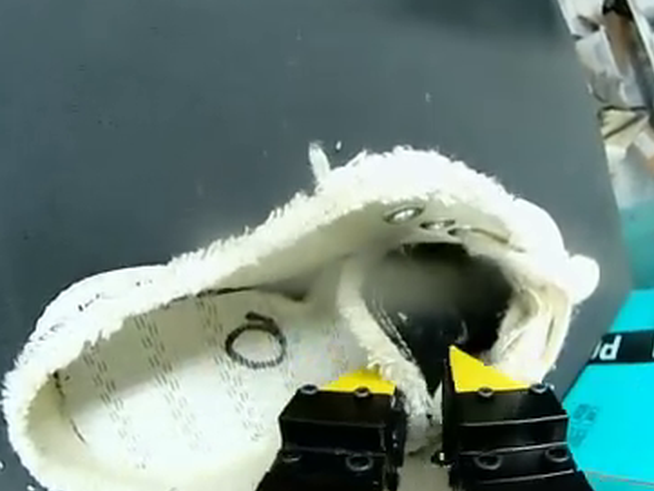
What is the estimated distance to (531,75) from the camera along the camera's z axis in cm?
27.5

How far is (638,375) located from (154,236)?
0.357 meters

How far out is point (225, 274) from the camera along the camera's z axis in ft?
0.279

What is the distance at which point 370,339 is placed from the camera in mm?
110

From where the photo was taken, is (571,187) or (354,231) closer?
(354,231)

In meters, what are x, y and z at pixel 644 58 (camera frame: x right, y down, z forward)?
(1.657, -1.025, 1.356)

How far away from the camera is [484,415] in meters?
0.077

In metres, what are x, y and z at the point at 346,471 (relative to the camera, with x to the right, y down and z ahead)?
(0.001, 0.049, 0.073)

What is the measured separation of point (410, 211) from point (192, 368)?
10.1cm

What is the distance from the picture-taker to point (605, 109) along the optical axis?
114.5cm

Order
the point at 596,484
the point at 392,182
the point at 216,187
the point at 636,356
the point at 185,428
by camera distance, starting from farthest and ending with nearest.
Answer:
the point at 636,356
the point at 596,484
the point at 216,187
the point at 185,428
the point at 392,182

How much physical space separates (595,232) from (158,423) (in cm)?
38.7

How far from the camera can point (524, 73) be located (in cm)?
26.9

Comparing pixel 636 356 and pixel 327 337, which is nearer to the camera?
pixel 327 337

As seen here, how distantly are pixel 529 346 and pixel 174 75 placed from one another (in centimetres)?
17.5

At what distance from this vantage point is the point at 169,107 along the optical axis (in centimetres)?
14.4

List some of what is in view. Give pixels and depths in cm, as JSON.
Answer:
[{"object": "cream shoe", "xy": [174, 394], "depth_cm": 12.7}]

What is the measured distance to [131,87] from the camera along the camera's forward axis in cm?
13.6
